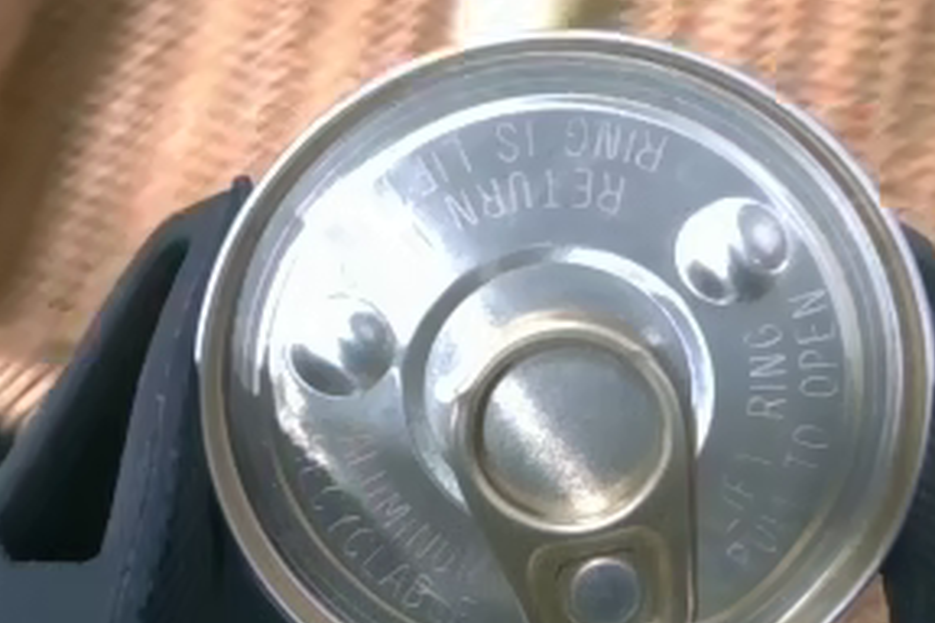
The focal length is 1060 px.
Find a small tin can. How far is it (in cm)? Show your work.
Location: (569, 332)
Edge pixels: (202, 382), (930, 382)
Apparent size = 930 - 202 = 728 px
Physical size ≈ 6.9 cm
Distance from the camera = focal length · physical size / apparent size = 1060 · 6.9 / 728 = 10.0 cm
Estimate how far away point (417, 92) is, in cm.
9.8
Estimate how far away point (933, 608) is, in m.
0.099
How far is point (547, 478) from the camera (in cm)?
9.2
